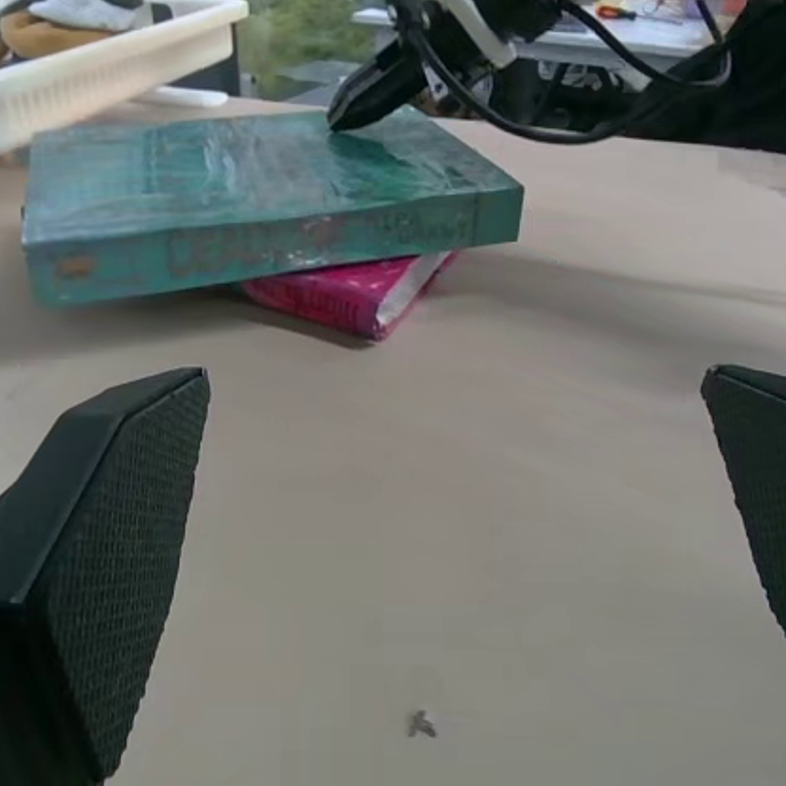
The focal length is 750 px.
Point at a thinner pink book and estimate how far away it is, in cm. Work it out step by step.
Location: (344, 290)
Opposite edges: (348, 266), (357, 337)
Size in the image = √((357 - 348)² + (337 - 266)²) = 72 px
True size ≈ 3.5 cm
Distance = focal length · true size / size in the image = 750 · 3.5 / 72 = 36.5 cm
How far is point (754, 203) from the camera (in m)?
0.534
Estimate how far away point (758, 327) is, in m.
0.376
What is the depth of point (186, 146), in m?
0.418
